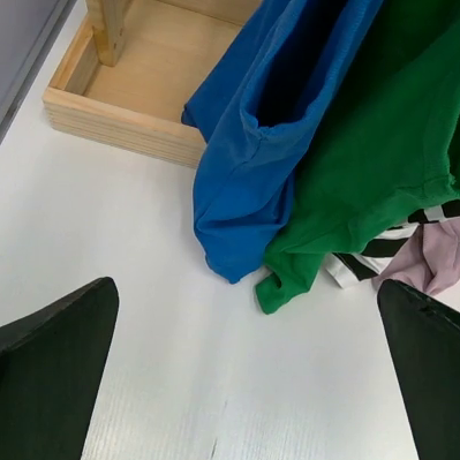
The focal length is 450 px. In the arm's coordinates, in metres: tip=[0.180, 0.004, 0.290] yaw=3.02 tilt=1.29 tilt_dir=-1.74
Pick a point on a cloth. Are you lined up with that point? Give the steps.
Cloth: at (257, 110)
Where the gripper would land if lowered straight down: (199, 378)
Error right in the image ≈ 0.015 m
Error up in the image ≈ 0.140 m
Image right, in the arm's axes = (cos(yaw), sin(yaw)) = (cos(3.02), sin(3.02)) = (-0.993, 0.121)
Image up, in the arm's axes = (-sin(yaw), cos(yaw)) = (-0.121, -0.993)
Move = error right × image right + error up × image up = 0.015 × (-0.993, 0.121) + 0.140 × (-0.121, -0.993) = (-0.032, -0.137) m
New position = tip + move = (0.180, 0.004) + (-0.032, -0.137) = (0.148, -0.133) m
Distance to move = √((-0.032)² + (-0.137)²) = 0.141 m
Lined up (within 0.02 m)? 0.141 ≥ 0.02, so no
